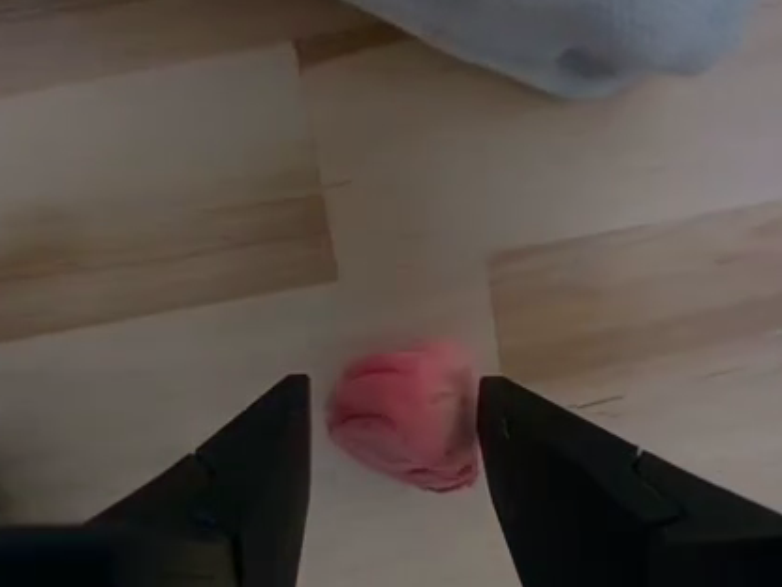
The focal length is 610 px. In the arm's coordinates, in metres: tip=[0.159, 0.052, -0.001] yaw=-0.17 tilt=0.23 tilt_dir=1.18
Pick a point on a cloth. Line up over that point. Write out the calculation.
Cloth: at (401, 409)
Where the gripper would land: (397, 409)
Error right in the picture ≈ 0.000 m
Error up in the picture ≈ 0.000 m
Picture right, in the arm's axes = (cos(yaw), sin(yaw)) = (cos(-0.17), sin(-0.17)) = (0.986, -0.169)
Picture up, in the arm's axes = (-sin(yaw), cos(yaw)) = (0.169, 0.986)
Move = error right · picture right + error up · picture up = 0.000 · (0.986, -0.169) + 0.000 · (0.169, 0.986) = (0.000, 0.000) m
Goal = tip + move = (0.159, 0.052) + (0.000, 0.000) = (0.159, 0.052) m
Length of the move = √(0.000² + 0.000²) = 0.000 m
Lined up to begin with (within 0.02 m)? 0.000 < 0.02, so yes
